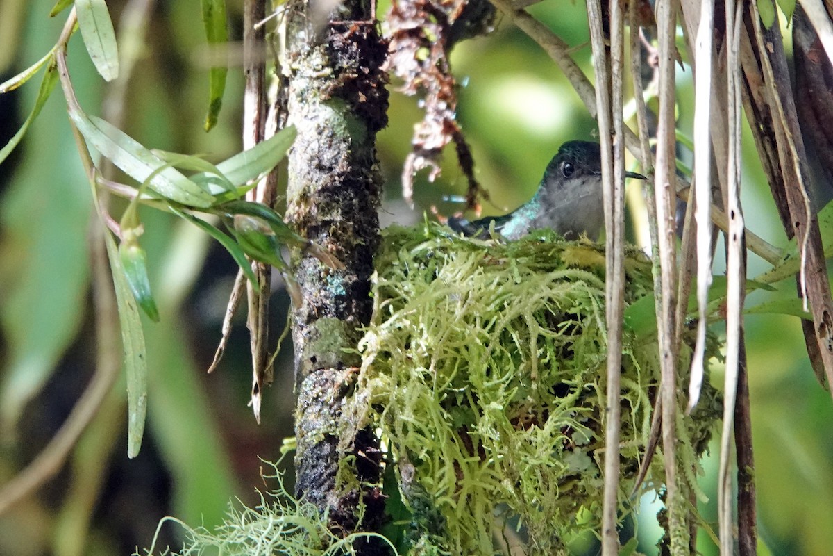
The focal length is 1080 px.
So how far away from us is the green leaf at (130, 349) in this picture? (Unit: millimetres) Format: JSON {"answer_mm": 310}
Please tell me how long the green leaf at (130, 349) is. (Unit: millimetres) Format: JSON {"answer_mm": 66}
